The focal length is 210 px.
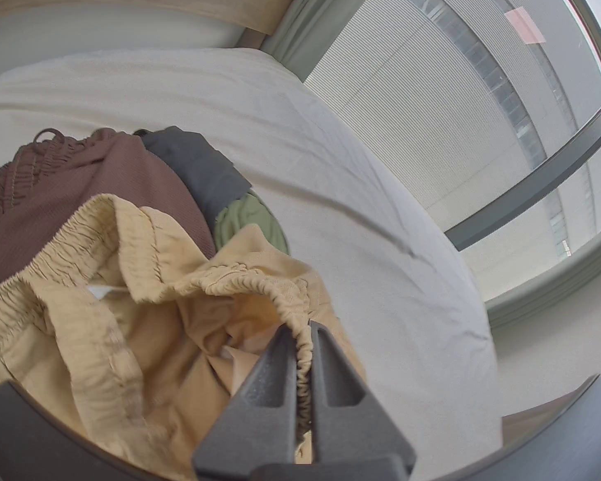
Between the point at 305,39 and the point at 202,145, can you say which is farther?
the point at 305,39

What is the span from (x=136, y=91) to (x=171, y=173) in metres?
0.232

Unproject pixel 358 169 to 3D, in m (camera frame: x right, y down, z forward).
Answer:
(0.193, -0.231, 0.667)

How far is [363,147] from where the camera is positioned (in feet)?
2.878

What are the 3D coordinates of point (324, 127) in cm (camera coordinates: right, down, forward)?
(8.5, -39.3, 67.6)

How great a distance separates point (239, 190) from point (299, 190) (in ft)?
0.545

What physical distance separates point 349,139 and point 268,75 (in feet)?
1.337

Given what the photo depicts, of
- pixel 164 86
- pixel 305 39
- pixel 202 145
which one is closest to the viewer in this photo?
pixel 202 145

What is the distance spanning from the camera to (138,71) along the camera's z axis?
0.854 ft

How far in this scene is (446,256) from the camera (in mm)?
911

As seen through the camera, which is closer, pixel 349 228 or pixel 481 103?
pixel 349 228

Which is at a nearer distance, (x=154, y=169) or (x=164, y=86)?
(x=154, y=169)

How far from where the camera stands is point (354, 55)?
78.4 centimetres

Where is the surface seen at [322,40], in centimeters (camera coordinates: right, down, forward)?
(10.3, -87.6, 69.7)

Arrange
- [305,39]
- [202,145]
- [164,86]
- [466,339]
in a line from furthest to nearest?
[305,39]
[466,339]
[164,86]
[202,145]

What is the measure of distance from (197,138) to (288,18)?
940 mm

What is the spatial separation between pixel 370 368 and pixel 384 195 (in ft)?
1.877

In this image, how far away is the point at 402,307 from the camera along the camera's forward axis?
0.437 metres

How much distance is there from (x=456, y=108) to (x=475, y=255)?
96.2cm

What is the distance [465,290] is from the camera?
34.64 inches

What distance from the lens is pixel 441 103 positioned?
81.5 centimetres

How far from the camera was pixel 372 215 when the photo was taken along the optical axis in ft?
1.794

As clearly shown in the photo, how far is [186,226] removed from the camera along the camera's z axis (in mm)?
182
